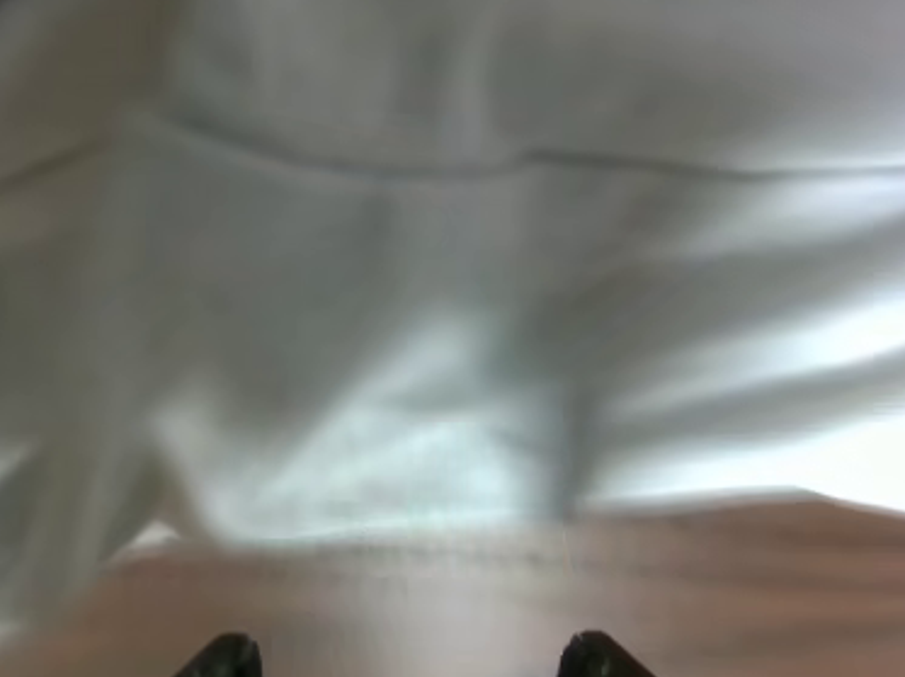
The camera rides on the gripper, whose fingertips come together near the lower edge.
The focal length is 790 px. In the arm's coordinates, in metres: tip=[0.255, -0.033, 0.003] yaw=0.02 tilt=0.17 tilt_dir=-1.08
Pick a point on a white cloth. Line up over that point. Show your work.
White cloth: pixel (384, 246)
Spot straight below the gripper: (397, 568)
Offset right in the picture ≈ -0.001 m
Offset up in the picture ≈ 0.048 m
Picture right, in the arm's axes = (cos(yaw), sin(yaw)) = (cos(0.02), sin(0.02)) = (1.000, 0.020)
Picture up, in the arm's axes = (-sin(yaw), cos(yaw)) = (-0.020, 1.000)
Move = offset right × picture right + offset up × picture up = -0.001 × (1.000, 0.020) + 0.048 × (-0.020, 1.000) = (-0.002, 0.048) m
Target = tip + move = (0.255, -0.033) + (-0.002, 0.048) = (0.253, 0.015) m
Length of the move = √((-0.002)² + 0.048²) = 0.048 m
Lined up to begin with (within 0.02 m)? 0.048 ≥ 0.02, so no
